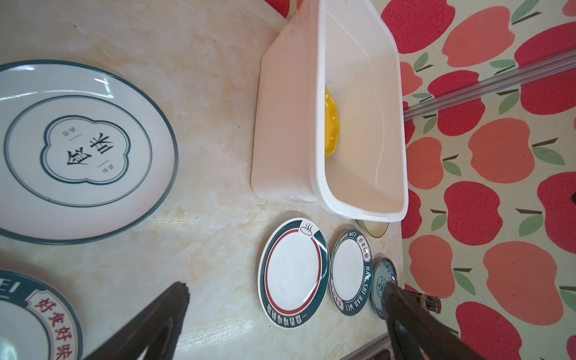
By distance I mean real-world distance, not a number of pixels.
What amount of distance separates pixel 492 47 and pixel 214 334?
2.914ft

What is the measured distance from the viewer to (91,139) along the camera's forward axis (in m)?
0.23

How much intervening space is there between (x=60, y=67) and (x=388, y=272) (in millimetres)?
783

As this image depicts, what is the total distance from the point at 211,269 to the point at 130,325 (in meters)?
0.25

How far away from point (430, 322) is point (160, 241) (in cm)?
29.1

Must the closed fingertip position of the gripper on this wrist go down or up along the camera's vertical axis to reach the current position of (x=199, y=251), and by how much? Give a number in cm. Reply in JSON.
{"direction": "down", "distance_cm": 5.1}

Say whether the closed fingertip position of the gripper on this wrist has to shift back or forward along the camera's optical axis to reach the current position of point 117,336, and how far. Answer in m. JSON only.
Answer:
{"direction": "back", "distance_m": 0.031}

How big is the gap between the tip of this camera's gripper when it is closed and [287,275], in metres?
0.32

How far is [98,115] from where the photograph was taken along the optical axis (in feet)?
0.78

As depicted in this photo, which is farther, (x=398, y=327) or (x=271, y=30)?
(x=271, y=30)

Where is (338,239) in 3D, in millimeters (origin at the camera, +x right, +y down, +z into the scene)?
(129, 138, 469)

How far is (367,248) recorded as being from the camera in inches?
21.47

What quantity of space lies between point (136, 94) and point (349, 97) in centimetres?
40.1

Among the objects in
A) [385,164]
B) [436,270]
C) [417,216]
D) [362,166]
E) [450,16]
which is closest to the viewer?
[385,164]

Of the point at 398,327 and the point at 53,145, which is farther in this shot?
the point at 53,145

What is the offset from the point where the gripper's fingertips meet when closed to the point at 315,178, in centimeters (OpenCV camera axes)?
(3.3, -4.8, 11.3)

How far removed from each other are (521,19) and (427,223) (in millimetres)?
561

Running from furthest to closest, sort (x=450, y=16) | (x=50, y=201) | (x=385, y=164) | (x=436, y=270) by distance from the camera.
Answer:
(x=436, y=270)
(x=450, y=16)
(x=385, y=164)
(x=50, y=201)

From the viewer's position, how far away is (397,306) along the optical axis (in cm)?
8.2

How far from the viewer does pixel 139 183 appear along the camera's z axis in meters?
0.25

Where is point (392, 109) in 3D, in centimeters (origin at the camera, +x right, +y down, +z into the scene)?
(20.5, -11.8, 37.9)

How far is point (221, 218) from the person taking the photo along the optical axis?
318 mm

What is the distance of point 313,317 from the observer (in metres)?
0.42

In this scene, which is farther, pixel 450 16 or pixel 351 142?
pixel 450 16

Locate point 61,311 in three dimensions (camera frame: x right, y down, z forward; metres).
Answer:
(-0.214, 0.122, 0.194)

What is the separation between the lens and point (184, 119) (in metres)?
0.30

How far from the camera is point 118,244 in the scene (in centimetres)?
23.8
